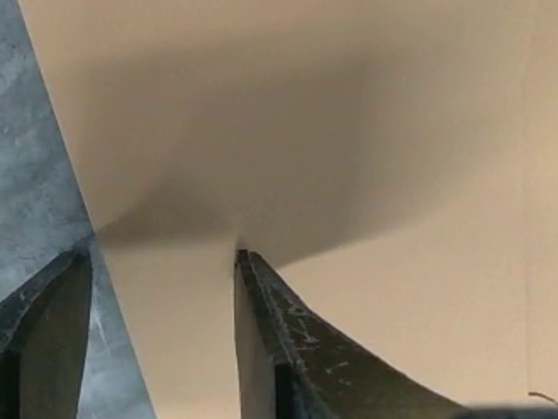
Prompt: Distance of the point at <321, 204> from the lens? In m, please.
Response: 0.146 m.

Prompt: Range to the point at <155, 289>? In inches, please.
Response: 6.1 in.

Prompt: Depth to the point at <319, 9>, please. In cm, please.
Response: 12.0 cm.

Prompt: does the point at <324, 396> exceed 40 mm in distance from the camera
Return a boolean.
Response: True

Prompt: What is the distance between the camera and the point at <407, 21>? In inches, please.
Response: 4.9 in.

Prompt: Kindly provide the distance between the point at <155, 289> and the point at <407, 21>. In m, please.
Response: 0.074 m.

